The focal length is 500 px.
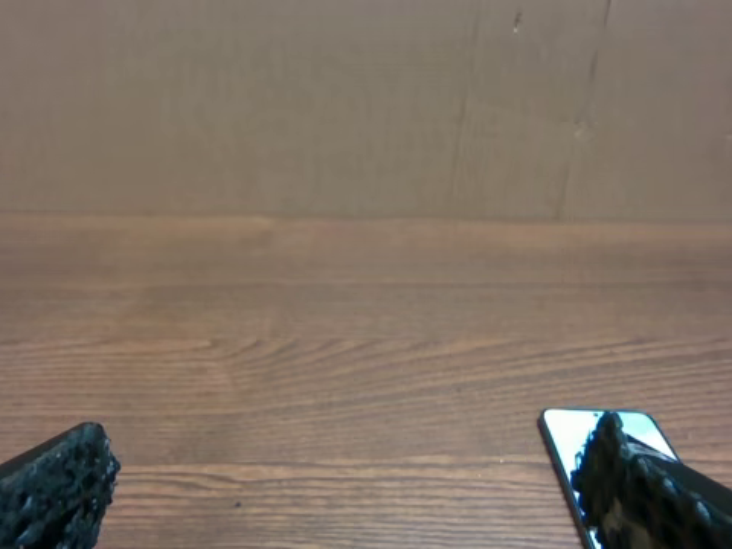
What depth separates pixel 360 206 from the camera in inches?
24.67

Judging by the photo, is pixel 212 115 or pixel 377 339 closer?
pixel 377 339

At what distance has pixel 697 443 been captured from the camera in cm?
32.9

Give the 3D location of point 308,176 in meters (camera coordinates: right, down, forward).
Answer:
(-0.070, -0.120, 0.602)

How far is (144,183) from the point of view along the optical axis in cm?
59.2

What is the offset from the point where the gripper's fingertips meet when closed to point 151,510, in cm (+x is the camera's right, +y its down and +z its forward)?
(-11.3, 9.4, 16.8)

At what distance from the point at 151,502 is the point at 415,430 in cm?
16.2

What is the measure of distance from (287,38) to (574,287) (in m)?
0.398

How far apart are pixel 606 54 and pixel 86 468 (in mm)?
642

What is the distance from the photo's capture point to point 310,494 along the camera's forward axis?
27.8 cm

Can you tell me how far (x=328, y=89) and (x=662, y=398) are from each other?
441mm

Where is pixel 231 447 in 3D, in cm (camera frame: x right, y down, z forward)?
(-8.3, 10.7, 30.3)

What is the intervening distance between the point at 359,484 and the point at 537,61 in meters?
0.496

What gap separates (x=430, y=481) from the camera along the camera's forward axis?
11.45 inches

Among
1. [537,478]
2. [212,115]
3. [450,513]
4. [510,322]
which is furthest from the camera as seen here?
[212,115]

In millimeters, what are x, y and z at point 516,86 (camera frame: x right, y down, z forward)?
(172, -217, 572)

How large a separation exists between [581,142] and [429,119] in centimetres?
19.3

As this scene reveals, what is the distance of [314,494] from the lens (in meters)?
0.278

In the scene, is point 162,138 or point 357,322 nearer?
point 357,322

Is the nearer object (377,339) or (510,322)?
(377,339)

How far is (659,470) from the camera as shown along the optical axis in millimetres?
77

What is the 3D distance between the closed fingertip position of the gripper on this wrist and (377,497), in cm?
20.5

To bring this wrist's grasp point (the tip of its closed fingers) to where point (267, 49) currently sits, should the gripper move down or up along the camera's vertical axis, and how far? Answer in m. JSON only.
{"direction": "up", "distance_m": 0.278}

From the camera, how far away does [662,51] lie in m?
0.566

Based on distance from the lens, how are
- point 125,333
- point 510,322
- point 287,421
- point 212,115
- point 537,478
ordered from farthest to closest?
1. point 212,115
2. point 510,322
3. point 125,333
4. point 287,421
5. point 537,478

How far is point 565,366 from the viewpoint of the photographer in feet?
1.282

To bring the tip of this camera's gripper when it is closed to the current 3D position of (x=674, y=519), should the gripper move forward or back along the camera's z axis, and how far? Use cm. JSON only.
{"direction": "back", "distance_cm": 2.2}
